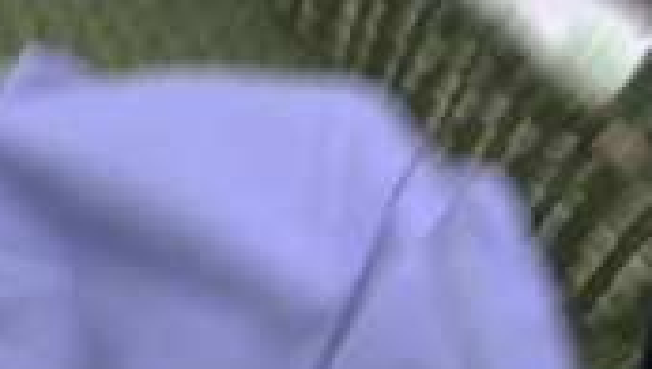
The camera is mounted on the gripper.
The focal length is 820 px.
The spot at (99, 20) lies at roughly 11.8 inches from the camera.
Of the spot at (627, 291) and the spot at (292, 133), the one with the larger depth is the spot at (627, 291).
Between the spot at (205, 318) and the spot at (563, 92), the more distant from the lens is the spot at (563, 92).
The image puts the spot at (269, 32) at a depth of 12.2 inches.
From the look of it, the spot at (235, 280) is 5.7 inches from the camera.
As the crow flies, the spot at (269, 32) to the spot at (627, 291) is 6.0 inches.
